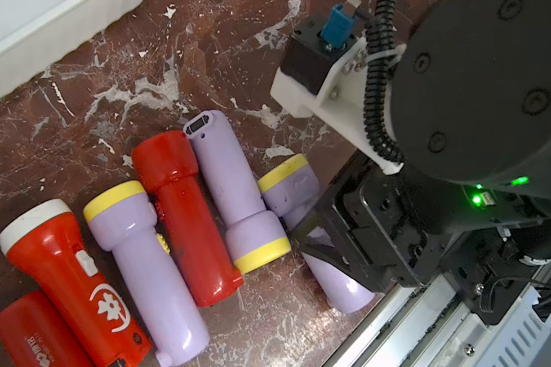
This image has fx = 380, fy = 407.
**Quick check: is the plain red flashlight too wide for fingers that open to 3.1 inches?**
No

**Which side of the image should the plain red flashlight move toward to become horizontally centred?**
Right

